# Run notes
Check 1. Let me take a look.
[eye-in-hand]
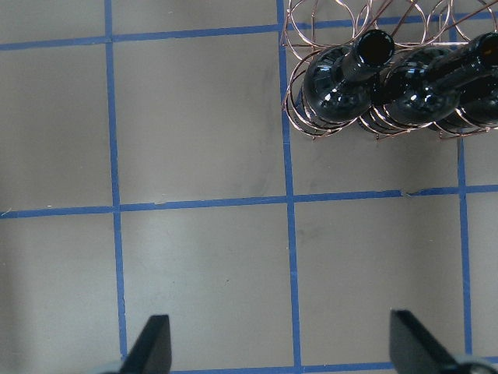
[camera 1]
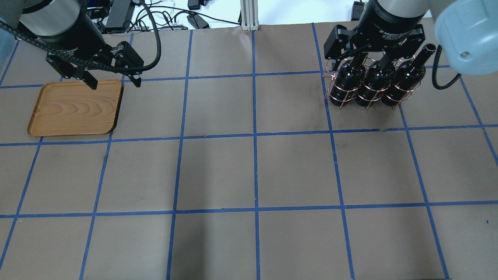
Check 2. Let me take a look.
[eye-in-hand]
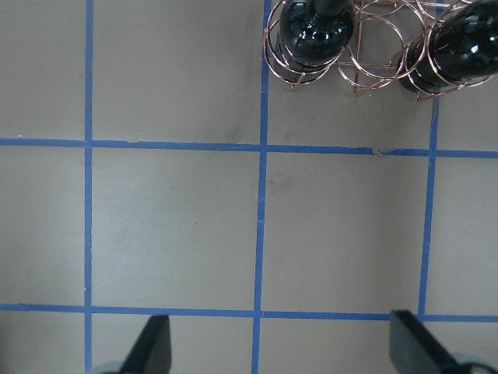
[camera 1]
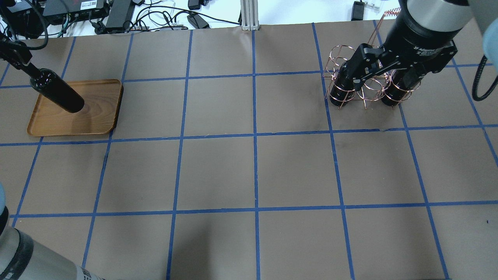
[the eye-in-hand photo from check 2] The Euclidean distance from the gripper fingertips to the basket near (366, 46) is 0.44 m.
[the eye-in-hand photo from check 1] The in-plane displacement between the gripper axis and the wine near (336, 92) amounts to 0.06 m to the right and 0.13 m up.
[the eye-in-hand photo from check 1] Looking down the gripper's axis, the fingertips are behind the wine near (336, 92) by 0.17 m.
